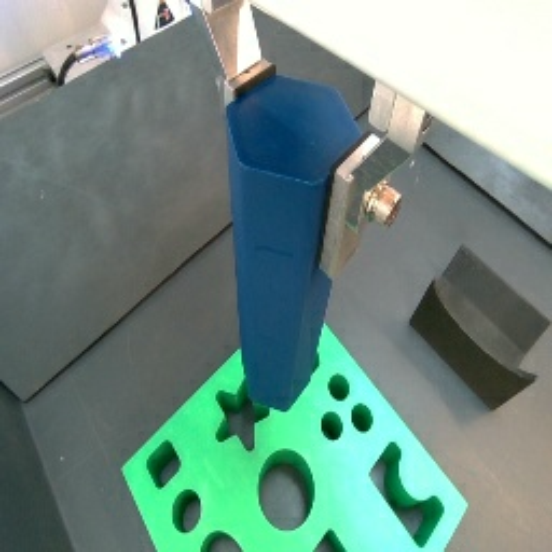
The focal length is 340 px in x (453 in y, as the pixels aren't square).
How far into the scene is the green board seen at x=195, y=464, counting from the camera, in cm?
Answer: It's about 32.0 cm away.
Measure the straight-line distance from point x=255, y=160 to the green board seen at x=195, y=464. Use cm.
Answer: 27.0 cm
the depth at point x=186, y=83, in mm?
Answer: Somewhere near 439 mm.
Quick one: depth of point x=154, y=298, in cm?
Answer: It's 45.3 cm away.
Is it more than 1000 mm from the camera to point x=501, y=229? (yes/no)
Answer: No
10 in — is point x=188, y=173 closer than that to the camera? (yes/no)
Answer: No
